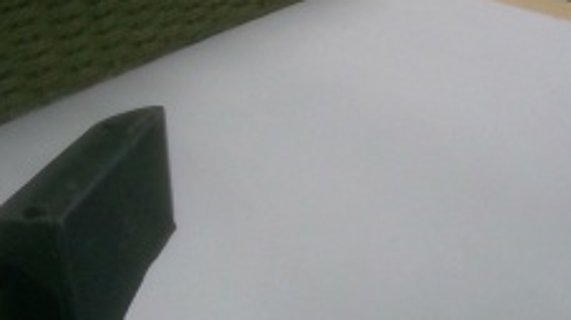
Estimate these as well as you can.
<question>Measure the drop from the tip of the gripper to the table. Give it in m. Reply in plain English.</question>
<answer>The tool tip's height over the table is 0.137 metres.</answer>
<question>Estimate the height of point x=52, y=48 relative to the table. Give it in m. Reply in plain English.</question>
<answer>Measured up from the table, point x=52, y=48 is at 0.040 metres.</answer>
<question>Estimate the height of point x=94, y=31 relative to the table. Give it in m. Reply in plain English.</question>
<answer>Point x=94, y=31 is 0.041 metres above the table.</answer>
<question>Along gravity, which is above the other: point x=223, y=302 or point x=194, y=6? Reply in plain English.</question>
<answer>The one that's higher is point x=194, y=6.</answer>
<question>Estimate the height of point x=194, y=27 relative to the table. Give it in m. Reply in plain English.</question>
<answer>Relative to the table, the height of point x=194, y=27 is 0.015 metres.</answer>
